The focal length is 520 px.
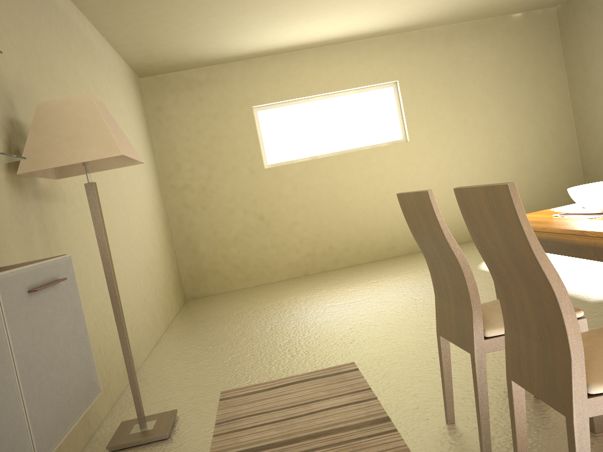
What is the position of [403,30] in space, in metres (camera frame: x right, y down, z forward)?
(1.37, -2.62, 7.02)

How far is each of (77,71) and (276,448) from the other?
10.5ft

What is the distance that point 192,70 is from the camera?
6874mm

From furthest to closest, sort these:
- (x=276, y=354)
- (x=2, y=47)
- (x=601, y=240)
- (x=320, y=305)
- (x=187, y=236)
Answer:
1. (x=187, y=236)
2. (x=320, y=305)
3. (x=276, y=354)
4. (x=2, y=47)
5. (x=601, y=240)

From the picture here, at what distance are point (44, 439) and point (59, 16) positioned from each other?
3.32 m

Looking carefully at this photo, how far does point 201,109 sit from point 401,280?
347 cm

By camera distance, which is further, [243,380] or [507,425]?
[243,380]

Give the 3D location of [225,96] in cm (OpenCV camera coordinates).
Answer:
(-101, -172, 693)

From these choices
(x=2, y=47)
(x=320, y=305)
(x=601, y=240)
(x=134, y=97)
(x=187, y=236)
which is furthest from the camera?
(x=187, y=236)

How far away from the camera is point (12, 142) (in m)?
2.62

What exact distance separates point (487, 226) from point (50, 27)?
11.0 ft

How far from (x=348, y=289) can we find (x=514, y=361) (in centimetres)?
399

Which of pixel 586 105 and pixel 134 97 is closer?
pixel 134 97

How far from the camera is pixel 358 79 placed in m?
7.08

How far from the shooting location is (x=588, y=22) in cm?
671

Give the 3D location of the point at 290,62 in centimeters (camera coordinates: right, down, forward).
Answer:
(-15, -220, 699)

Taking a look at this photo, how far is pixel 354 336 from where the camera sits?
383 cm

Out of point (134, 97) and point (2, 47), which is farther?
point (134, 97)

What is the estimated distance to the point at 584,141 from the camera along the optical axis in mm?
7249

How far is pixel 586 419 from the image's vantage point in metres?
1.33

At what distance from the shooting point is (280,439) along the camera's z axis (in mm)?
2405

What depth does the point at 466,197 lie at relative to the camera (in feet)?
5.10

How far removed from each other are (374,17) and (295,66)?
4.21 feet
